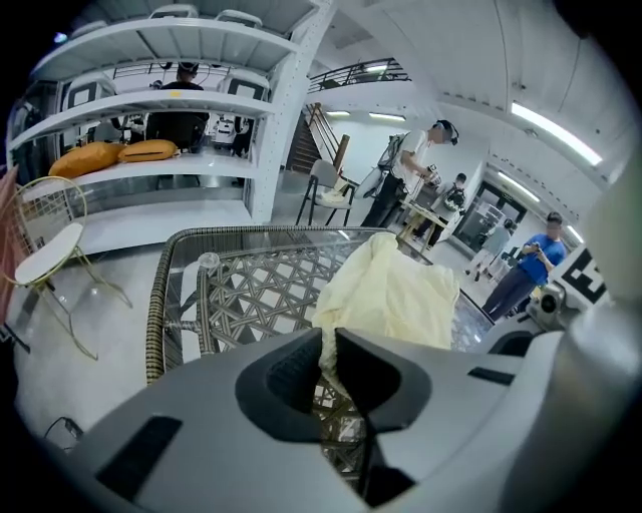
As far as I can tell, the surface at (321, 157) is 4.3 meters from the camera.
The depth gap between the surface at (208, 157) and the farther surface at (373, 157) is 3.2 meters.
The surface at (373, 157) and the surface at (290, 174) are 2.8 meters apart.
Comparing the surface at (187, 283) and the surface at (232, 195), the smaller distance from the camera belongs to the surface at (187, 283).
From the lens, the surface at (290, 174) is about 2.8 meters away.
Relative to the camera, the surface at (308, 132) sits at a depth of 4.1 meters.
